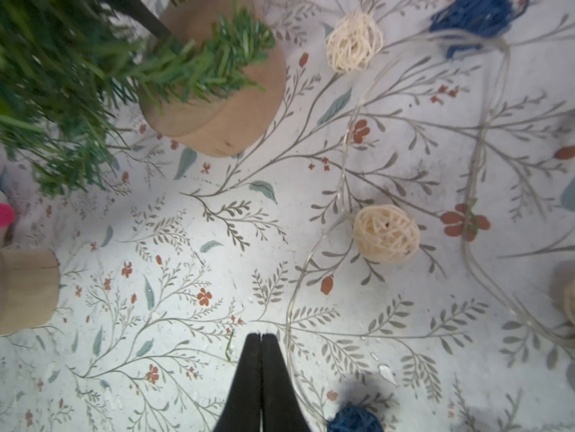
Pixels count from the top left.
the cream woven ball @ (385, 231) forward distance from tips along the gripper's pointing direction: 41 mm
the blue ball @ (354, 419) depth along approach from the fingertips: 8 mm
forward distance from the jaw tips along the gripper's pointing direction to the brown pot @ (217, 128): 107 mm
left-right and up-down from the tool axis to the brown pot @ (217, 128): left by 31 mm, up by 62 mm
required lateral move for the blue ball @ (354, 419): right
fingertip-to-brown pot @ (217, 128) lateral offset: left by 31 mm
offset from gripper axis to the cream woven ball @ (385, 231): right by 61 mm, up by 26 mm
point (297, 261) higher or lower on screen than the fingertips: higher
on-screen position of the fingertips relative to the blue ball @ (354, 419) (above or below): above
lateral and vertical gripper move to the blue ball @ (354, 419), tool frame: right by 50 mm, down by 65 mm
